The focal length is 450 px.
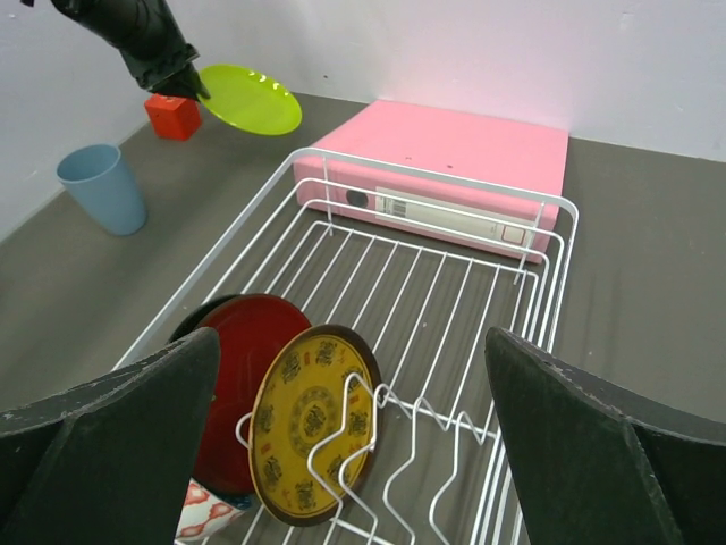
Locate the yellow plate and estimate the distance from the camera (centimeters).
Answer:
(312, 424), 35.0 centimeters

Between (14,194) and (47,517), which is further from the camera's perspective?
(14,194)

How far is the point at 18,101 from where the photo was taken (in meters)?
0.662

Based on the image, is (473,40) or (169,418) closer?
(169,418)

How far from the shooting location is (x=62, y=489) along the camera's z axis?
0.070 m

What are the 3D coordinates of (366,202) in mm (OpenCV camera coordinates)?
(5, -91, 552)

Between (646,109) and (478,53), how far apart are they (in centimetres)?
24.5

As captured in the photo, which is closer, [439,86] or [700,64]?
[700,64]

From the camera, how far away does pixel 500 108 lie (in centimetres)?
68.9

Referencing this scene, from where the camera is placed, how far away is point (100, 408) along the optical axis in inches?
3.19

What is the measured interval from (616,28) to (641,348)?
40.3 cm

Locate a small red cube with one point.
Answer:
(174, 117)

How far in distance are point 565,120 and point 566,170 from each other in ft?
0.311

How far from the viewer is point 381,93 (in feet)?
2.467

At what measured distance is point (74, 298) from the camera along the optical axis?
1.759ft

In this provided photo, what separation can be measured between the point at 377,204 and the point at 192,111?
1.329ft

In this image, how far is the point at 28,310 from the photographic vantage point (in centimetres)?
52.8

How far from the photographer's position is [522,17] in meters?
0.586

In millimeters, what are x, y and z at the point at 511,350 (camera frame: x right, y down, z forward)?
(42, 21, 125)
